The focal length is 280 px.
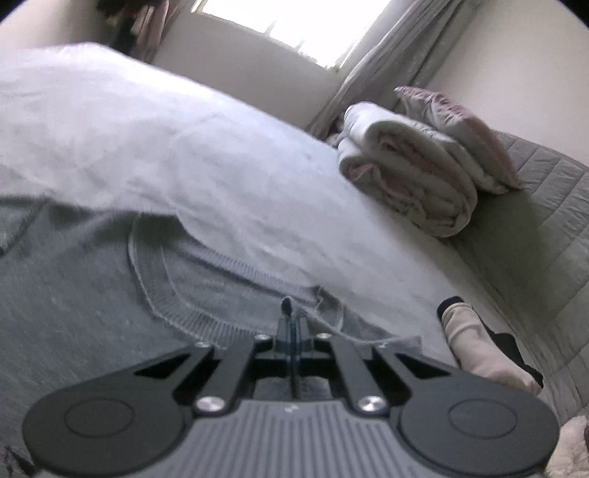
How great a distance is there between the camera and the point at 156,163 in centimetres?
28.7

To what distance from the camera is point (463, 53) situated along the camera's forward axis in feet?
4.492

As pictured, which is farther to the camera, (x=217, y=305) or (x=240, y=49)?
(x=240, y=49)

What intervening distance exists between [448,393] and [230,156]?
0.446 metres

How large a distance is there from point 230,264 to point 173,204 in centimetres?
8.9

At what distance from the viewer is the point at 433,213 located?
2.638 ft

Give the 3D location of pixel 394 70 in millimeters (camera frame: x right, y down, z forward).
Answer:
(808, -1458, 1654)

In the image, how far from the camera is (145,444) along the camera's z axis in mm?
39

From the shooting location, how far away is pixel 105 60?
24.19 inches

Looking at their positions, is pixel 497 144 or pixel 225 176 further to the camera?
pixel 497 144

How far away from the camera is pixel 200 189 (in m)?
0.294

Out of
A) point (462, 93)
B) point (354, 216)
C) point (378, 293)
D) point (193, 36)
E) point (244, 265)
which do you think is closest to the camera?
point (244, 265)

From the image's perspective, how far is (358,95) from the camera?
1739 mm

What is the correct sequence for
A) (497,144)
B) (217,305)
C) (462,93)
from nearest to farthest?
1. (217,305)
2. (497,144)
3. (462,93)

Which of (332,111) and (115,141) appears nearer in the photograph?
(115,141)

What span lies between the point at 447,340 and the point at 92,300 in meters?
0.393

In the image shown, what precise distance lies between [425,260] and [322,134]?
1.606 metres

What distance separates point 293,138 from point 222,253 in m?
0.769

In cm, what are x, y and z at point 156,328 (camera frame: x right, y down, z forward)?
(-7.7, 4.0, 14.1)

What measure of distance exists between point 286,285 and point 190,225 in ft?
0.332

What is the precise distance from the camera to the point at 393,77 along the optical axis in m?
1.684

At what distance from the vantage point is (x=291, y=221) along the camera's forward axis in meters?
0.349

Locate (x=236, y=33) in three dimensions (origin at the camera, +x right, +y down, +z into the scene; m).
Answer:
(-0.419, -1.731, 1.555)
